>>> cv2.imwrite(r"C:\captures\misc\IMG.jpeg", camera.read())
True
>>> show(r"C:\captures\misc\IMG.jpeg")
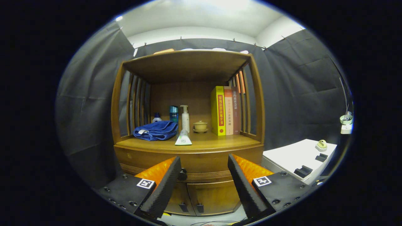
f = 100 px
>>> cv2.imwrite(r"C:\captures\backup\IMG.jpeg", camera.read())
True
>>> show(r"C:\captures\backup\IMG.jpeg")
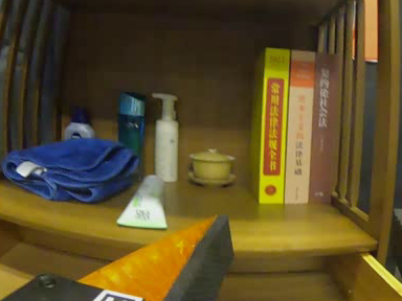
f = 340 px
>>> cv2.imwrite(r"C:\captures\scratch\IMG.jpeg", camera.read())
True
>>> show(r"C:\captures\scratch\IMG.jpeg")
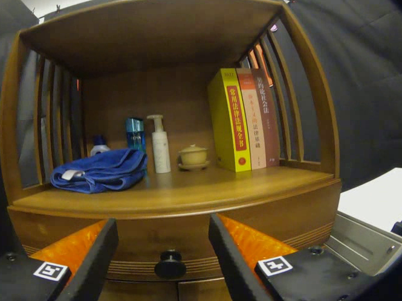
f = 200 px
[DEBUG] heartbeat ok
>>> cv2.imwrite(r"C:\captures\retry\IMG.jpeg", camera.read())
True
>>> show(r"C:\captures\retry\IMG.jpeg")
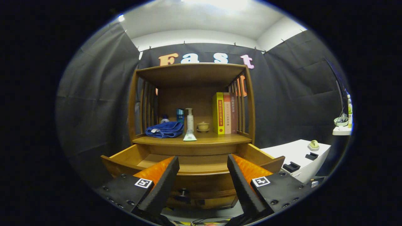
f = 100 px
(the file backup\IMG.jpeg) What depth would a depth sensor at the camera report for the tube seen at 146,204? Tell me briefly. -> That's 46.4 centimetres.
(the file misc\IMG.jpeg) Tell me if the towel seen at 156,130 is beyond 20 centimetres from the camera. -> yes
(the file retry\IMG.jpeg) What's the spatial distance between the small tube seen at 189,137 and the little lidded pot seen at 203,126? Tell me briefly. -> 22.3 centimetres
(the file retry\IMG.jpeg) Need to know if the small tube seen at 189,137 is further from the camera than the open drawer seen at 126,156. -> yes
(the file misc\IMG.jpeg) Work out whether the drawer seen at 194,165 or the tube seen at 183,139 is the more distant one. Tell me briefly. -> My answer is the tube.
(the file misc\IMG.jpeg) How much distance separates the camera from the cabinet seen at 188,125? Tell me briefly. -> Somewhere near 60.5 centimetres.
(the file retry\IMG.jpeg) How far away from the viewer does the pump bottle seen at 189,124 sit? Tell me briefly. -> It's about 69.6 centimetres away.
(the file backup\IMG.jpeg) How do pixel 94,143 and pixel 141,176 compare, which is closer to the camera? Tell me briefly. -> Pixel 94,143 is in front.
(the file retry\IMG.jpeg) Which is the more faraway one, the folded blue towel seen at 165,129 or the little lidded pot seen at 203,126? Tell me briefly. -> The little lidded pot is the more distant one.
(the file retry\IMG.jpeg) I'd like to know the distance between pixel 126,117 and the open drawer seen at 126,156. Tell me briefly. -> Somewhere around 80.3 centimetres.
